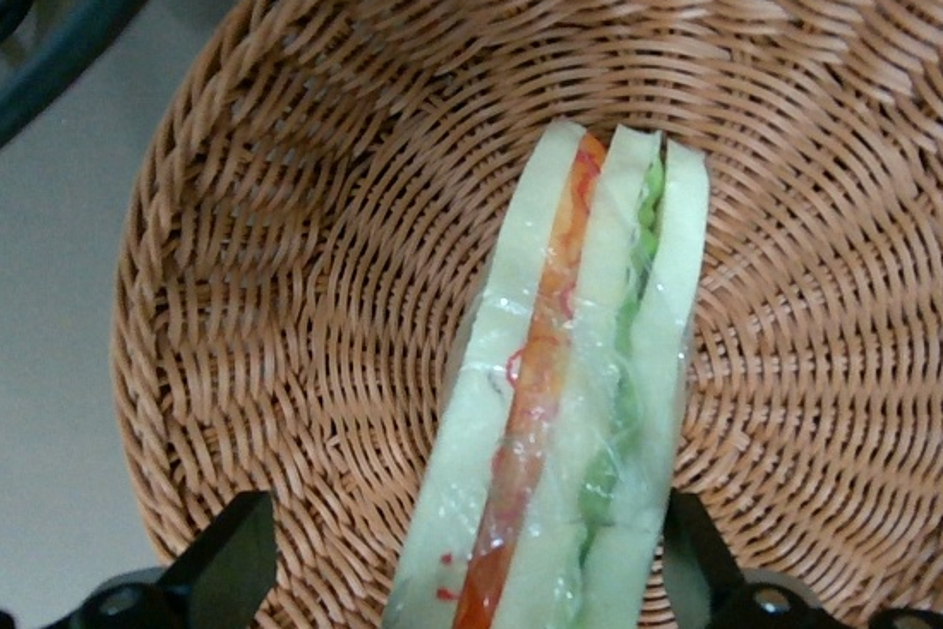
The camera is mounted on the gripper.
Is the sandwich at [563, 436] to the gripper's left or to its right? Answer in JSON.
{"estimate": "right"}
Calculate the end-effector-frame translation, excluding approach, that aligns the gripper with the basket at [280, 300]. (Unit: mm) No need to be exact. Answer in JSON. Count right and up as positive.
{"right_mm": -69, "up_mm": 39}
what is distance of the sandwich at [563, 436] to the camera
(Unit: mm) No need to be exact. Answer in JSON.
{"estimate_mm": 136}
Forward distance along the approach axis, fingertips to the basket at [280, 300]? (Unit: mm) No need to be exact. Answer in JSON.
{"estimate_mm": 66}
